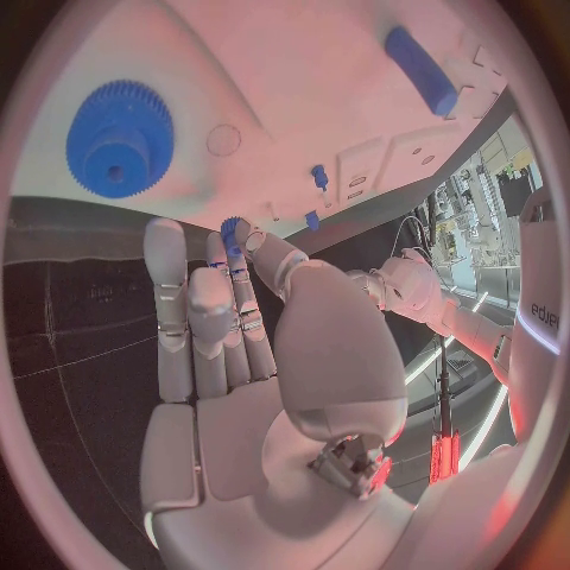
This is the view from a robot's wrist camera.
In camera coordinates, the surface at (290, 160) has a depth of 0.124 metres.
The z-distance from the camera to the surface at (266, 105) is 0.065 metres.
Of the two, the surface at (179, 172) and the surface at (311, 152), the one nearest the camera is the surface at (179, 172).
The camera sees the surface at (346, 185) at a depth of 0.178 metres.
Depth-wise, of the surface at (177, 133) and the surface at (379, 138), the nearer is the surface at (177, 133).
The distance of the surface at (290, 160) from the surface at (179, 172) is about 0.090 metres.
A straight line from the surface at (266, 105) to the surface at (379, 138) would be 0.122 metres long.
